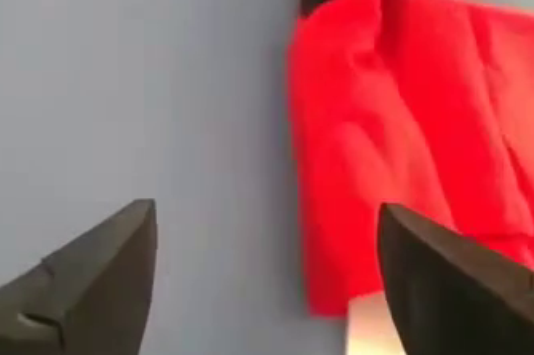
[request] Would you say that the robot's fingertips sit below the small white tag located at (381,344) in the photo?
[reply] No.
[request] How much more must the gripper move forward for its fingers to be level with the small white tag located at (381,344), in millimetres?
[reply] 23 millimetres along the approach axis.
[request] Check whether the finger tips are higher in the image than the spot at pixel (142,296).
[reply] Yes.
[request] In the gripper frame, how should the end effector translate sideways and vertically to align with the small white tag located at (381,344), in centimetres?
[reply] It's 3.6 centimetres right and 5.5 centimetres down in the gripper's frame.
